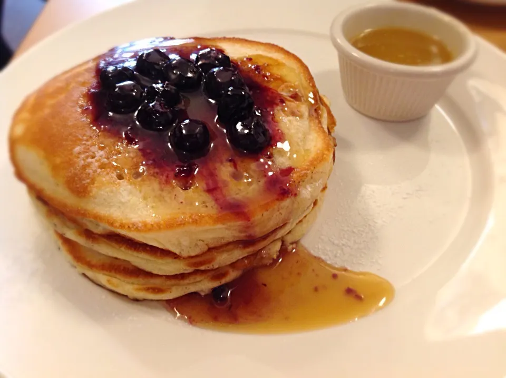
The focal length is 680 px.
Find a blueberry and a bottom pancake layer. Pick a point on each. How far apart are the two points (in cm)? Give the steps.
Blueberry: pixel (221, 81), depth: about 24.1 cm
Bottom pancake layer: pixel (177, 282), depth: about 24.4 cm
Offset across the image: about 7.4 cm
Depth offset = 24.4 - 24.1 = 0.3 cm
Distance = sqrt(offset across the image^2 + depth offset^2) = sqrt(7.4^2 + 0.3^2) = 7.4 cm
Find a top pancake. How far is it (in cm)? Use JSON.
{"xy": [152, 188], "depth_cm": 23.1}
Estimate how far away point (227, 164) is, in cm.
23.4
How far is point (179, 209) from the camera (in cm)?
22.8
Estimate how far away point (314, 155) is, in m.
0.243
